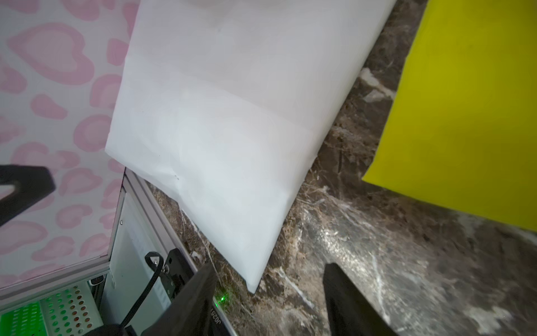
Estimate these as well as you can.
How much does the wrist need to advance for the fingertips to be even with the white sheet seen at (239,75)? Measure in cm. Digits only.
12.3

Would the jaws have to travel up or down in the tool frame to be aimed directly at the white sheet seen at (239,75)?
up

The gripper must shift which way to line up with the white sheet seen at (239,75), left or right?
left

